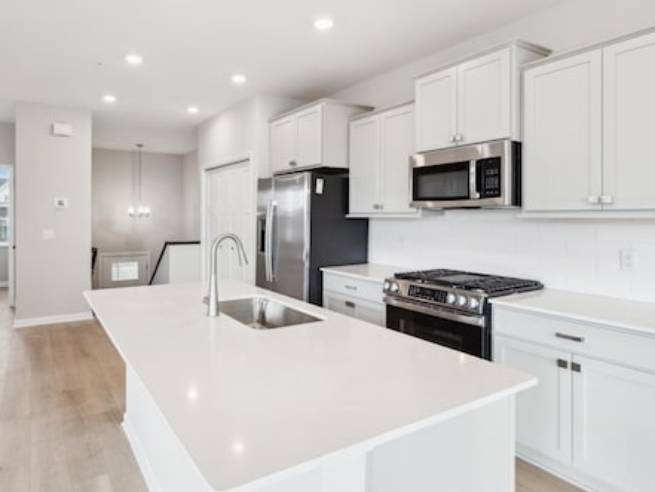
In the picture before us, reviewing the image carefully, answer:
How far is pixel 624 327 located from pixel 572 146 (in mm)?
993

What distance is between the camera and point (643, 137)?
2322mm

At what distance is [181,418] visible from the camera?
3.38 ft

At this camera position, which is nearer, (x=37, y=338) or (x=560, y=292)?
(x=560, y=292)

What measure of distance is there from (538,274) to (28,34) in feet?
12.9

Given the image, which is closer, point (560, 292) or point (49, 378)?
point (560, 292)

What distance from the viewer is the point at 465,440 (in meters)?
1.43

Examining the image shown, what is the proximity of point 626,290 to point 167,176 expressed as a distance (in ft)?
25.3

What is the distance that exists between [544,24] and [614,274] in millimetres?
1605

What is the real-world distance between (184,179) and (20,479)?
7094 mm

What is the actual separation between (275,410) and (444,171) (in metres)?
2.41

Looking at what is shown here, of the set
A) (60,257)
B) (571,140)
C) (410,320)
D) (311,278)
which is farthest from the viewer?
(60,257)

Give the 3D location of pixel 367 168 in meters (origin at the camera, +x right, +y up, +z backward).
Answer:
(0.32, 0.67, -3.87)

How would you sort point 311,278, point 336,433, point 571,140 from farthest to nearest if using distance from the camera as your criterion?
point 311,278 > point 571,140 > point 336,433

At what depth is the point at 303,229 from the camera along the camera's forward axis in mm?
3871

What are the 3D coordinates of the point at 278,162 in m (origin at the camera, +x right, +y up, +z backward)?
(-0.52, 0.86, -4.51)

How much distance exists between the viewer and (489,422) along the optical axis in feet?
4.91

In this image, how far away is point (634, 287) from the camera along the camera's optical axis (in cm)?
264

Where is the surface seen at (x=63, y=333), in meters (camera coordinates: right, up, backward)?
(-3.01, -1.00, -4.72)

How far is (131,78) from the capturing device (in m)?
4.03

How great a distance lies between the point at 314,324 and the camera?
196 centimetres

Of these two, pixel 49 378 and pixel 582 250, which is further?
pixel 49 378

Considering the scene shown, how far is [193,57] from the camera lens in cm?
354
